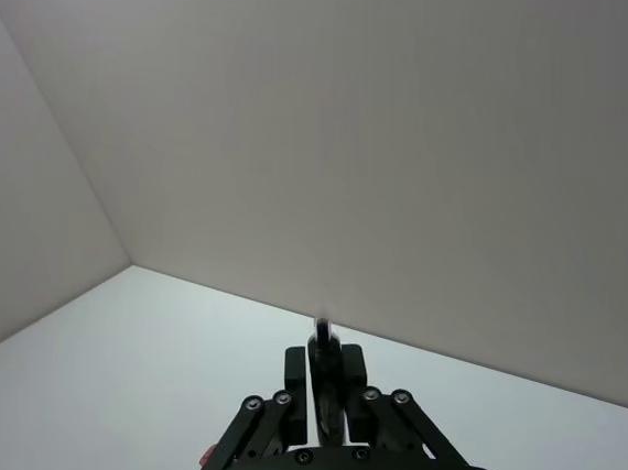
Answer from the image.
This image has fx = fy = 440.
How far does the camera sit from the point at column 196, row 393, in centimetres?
I'd estimate 50.6 cm.
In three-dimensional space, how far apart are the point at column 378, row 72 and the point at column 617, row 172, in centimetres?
Straight line: 17.6 cm.
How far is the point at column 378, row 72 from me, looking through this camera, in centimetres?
The point at column 378, row 72 sits about 33.2 cm away.
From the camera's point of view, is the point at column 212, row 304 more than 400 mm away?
Yes.
